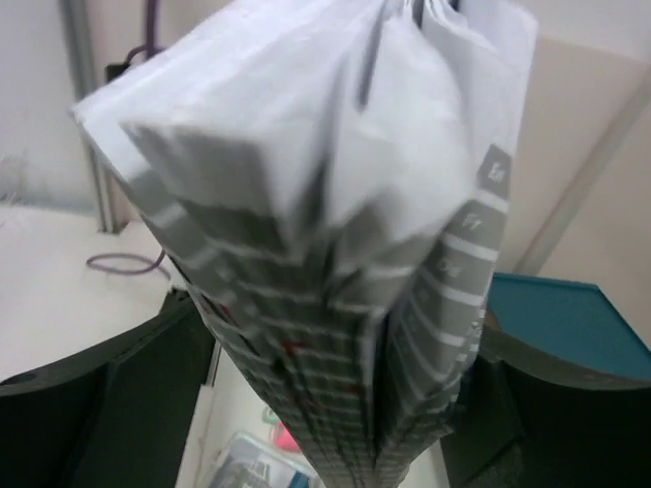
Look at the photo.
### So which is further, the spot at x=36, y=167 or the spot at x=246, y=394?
the spot at x=36, y=167

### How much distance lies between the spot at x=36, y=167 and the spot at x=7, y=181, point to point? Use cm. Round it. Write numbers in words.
eight centimetres

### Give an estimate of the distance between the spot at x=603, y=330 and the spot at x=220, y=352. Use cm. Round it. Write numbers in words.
sixty-one centimetres

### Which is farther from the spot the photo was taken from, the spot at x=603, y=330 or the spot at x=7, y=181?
the spot at x=7, y=181

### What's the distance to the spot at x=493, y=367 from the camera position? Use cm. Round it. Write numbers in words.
eight centimetres

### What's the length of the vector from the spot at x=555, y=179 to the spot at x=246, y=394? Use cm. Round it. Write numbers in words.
eighty-two centimetres

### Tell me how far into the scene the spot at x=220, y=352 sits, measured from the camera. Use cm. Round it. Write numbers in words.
seventy-one centimetres

